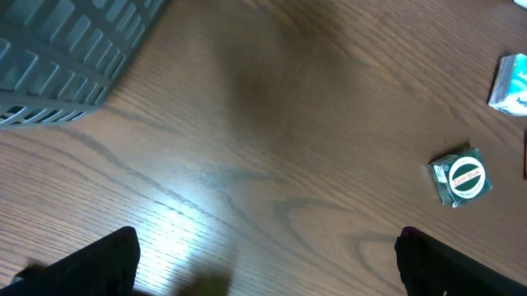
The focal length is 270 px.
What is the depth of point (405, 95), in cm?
36.5
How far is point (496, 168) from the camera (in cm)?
38.9
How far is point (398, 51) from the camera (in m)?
0.36
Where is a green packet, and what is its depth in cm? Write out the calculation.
Location: (458, 171)
Opposite edges: (437, 186), (485, 168)
Size in the image = sqrt((485 - 437)^2 + (186 - 168)^2) = 51 px
True size: about 7.1 cm
Distance = focal length * true size / size in the image = 270 * 7.1 / 51 = 37.6 cm
